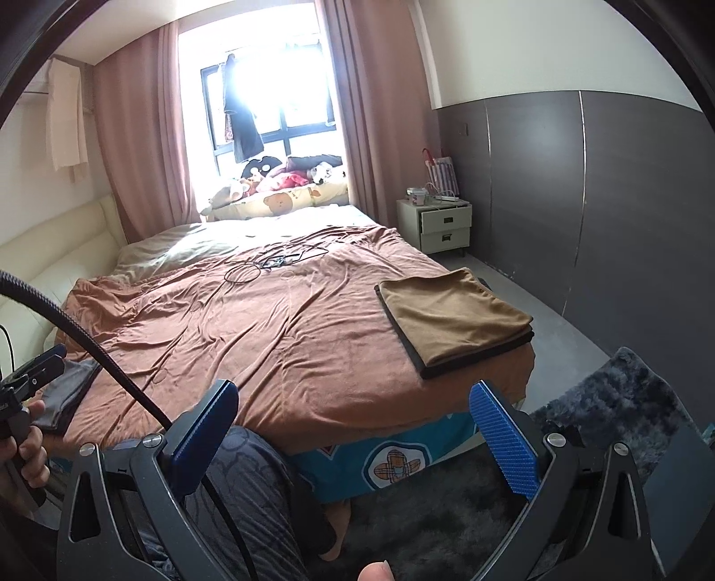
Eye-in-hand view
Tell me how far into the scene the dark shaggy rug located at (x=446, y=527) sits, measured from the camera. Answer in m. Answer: ~0.500 meters.
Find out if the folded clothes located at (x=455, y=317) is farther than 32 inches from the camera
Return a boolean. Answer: False
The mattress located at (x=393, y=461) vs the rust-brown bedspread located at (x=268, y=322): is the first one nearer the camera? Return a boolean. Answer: True
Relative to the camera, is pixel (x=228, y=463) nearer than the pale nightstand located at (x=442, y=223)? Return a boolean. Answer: True
